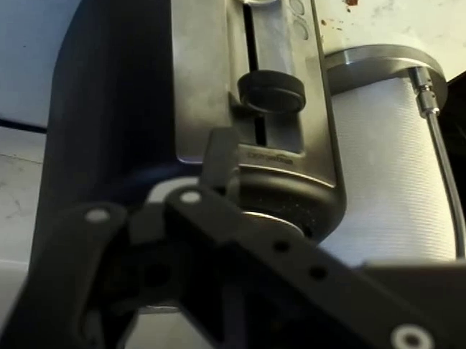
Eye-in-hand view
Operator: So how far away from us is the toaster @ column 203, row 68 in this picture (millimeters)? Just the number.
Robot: 265
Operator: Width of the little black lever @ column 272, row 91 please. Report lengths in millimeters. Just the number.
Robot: 22
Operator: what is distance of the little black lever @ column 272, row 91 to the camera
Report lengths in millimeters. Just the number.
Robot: 257
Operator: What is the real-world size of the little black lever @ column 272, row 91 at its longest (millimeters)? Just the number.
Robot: 33
